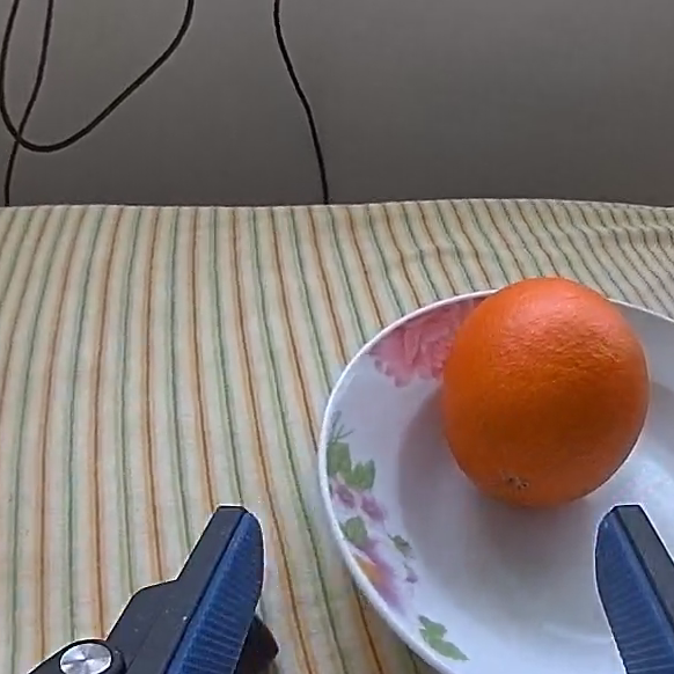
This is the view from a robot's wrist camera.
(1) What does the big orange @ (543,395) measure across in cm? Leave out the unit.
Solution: 6.1
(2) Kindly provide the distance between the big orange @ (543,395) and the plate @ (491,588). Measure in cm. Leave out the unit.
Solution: 5.8
